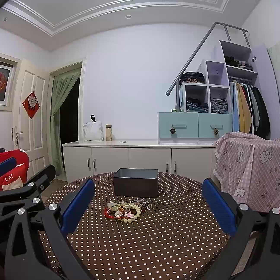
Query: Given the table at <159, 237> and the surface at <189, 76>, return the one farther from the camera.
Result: The surface at <189, 76>.
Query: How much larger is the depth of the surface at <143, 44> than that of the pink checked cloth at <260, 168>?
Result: 96.6 cm.
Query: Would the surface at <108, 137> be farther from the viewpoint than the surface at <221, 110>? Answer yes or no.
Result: Yes.
